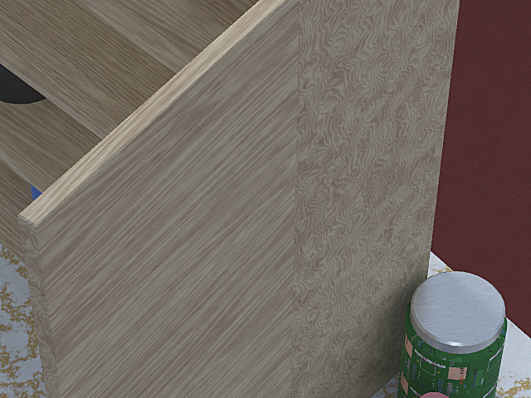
the jar @ <453, 337> depth (from camera):
1.45 meters
the spot at <430, 29> depth (from camera):
1.27 meters
the spot at <142, 391> depth (from camera):
1.18 meters
the spot at <290, 243> depth (from camera):
1.28 meters
the spot at <195, 327> depth (from camera):
1.21 meters
the spot at <403, 372> depth (from camera):
1.53 meters
distance the spot at <430, 29> to the spot at <436, 337>:
0.30 meters
